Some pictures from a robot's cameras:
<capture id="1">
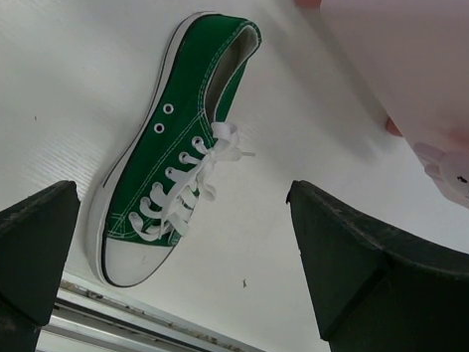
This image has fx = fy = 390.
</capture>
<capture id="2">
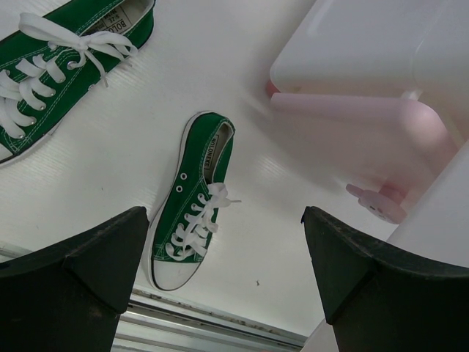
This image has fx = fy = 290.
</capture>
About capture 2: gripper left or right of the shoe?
right
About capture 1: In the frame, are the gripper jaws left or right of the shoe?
right
